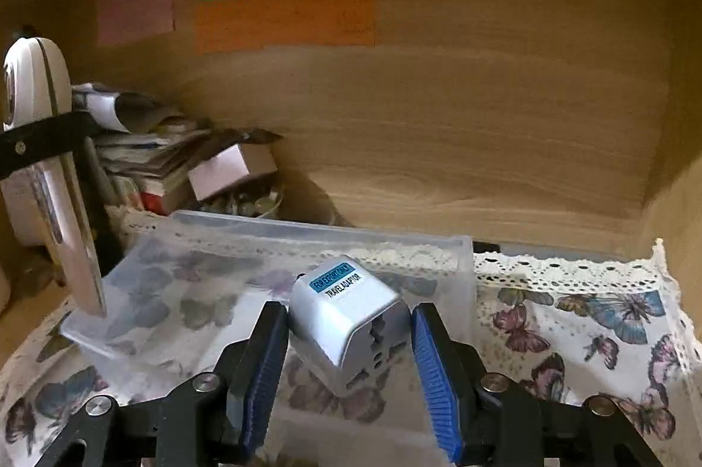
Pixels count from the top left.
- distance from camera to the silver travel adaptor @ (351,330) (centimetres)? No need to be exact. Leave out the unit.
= 10
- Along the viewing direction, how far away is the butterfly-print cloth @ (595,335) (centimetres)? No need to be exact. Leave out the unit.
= 25
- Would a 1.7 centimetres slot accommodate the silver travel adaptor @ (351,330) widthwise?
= No
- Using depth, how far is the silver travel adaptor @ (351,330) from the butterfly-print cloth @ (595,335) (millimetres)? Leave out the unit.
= 268
